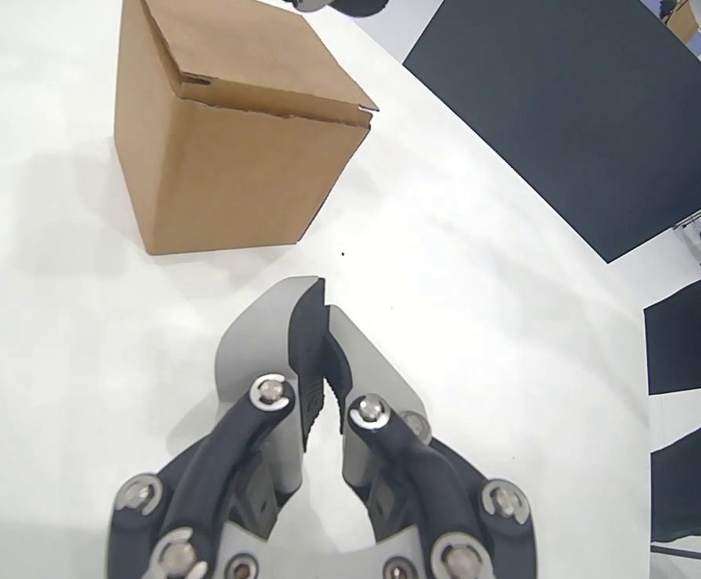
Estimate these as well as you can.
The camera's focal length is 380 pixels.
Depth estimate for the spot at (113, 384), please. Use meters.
approximately 0.129 m

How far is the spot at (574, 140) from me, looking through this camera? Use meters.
approximately 0.898 m

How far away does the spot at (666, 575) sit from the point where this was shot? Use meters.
approximately 1.262 m

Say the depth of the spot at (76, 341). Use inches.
approximately 5.1 in

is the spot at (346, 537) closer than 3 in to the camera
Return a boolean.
false

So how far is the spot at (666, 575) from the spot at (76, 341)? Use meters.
approximately 1.968 m

